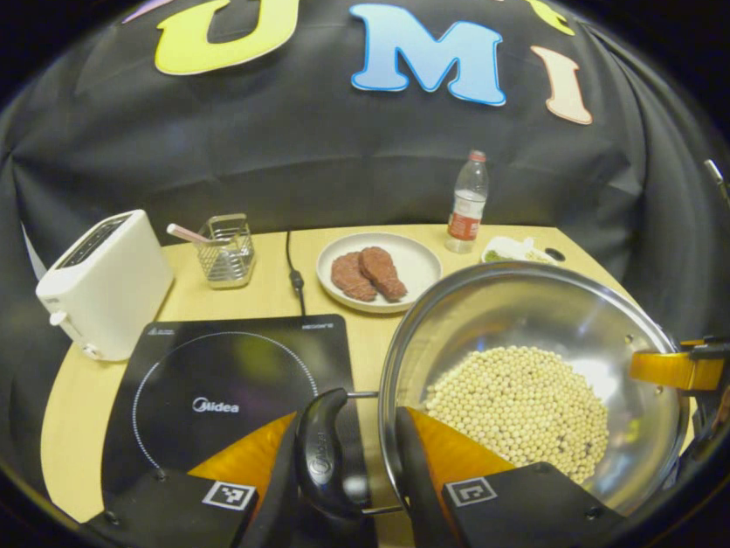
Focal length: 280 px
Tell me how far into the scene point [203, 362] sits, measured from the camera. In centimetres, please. 27.1 cm
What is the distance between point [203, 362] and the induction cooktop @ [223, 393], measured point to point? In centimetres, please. 5.6 cm
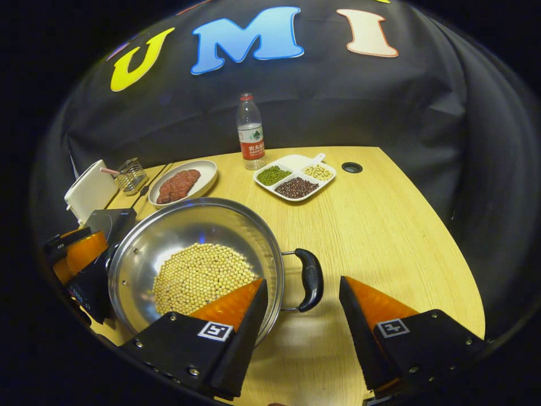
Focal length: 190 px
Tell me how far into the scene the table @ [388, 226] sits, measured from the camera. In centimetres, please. 26.1 cm
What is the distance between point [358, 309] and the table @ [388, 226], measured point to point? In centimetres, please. 23.5 cm
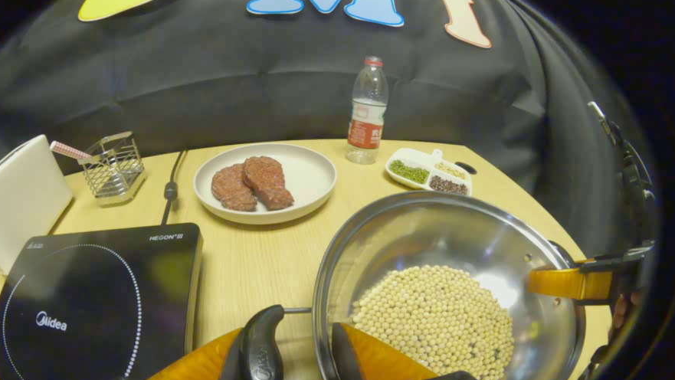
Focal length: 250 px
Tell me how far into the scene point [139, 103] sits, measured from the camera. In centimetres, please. 37.4 cm
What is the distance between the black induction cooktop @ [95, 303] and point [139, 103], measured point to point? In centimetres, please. 48.7 cm
